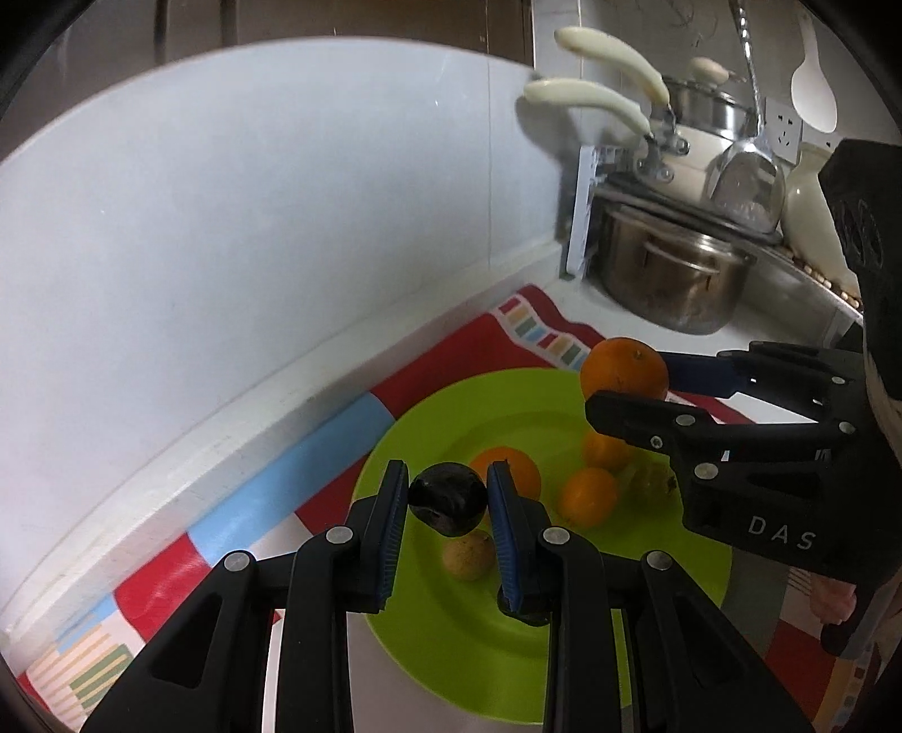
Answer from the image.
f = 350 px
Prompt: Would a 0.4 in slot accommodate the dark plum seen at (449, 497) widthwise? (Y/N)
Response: N

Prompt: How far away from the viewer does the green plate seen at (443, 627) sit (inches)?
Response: 5 in

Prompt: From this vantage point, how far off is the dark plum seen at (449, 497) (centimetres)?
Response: 11 cm

